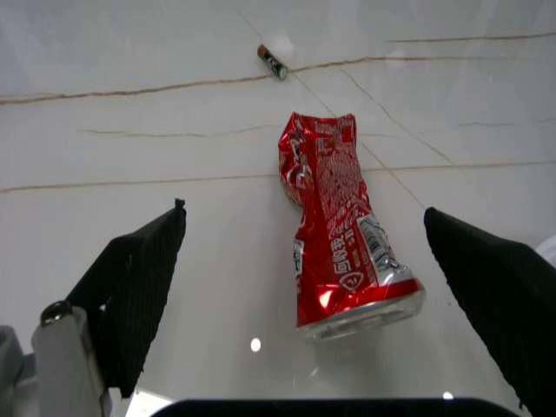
Operator: Need depth of the red wrapper at (340, 235) from the camera.
Robot: 5.0 in.
Operator: Is the spot at pixel (514, 73) less than 4 in away from where the picture was taken? True or false?
Robot: False.
Operator: Please determine how far apart the spot at pixel (62, 248) and the red wrapper at (340, 235) are.
Robot: 6.8 in.
Operator: What's the distance to the spot at pixel (62, 248) from the camera position?
Robot: 6.9 in.
Operator: Tell me how far into the scene the spot at pixel (142, 176) sits, measured from the camera.
Robot: 8.1 in.
